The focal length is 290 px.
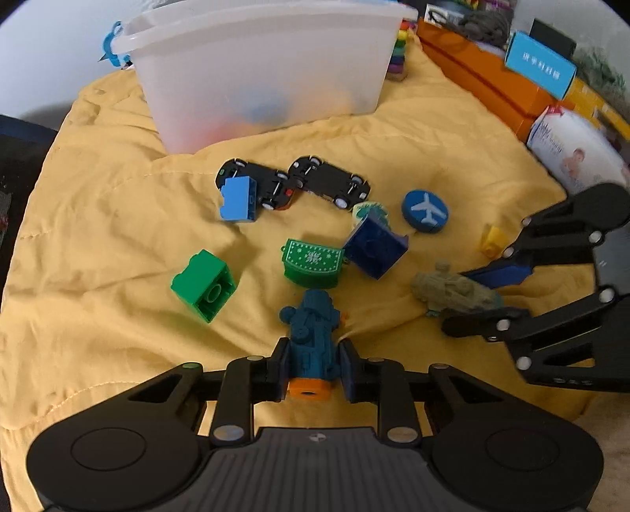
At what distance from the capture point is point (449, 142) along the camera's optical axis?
0.857 ft

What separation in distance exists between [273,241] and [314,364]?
0.10 meters

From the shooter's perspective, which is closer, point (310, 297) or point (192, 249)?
point (310, 297)

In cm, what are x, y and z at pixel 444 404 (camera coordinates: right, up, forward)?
(3.8, -3.6, 7.5)

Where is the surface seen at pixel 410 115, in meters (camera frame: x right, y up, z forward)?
(0.110, 0.186, 0.283)

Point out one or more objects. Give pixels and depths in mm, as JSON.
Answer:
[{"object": "teal toy", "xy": [313, 338], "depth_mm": 140}, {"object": "yellow cloth", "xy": [98, 236], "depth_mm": 186}, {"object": "white bin", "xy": [256, 67], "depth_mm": 185}]

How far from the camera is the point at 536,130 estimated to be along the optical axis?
279 mm

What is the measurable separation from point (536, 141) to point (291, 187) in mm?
357

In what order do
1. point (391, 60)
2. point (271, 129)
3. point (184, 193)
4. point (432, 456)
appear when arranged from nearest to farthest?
point (432, 456) < point (184, 193) < point (271, 129) < point (391, 60)

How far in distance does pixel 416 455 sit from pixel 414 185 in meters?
0.22

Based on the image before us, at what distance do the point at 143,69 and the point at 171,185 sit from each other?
10.0 centimetres

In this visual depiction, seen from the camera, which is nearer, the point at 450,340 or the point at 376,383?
the point at 376,383

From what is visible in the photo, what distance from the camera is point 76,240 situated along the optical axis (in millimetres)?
184

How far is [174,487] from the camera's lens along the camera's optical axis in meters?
0.04

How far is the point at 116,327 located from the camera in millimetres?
152

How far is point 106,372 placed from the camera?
0.458 ft

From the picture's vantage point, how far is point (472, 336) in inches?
6.48

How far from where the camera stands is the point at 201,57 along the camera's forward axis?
6.15 inches
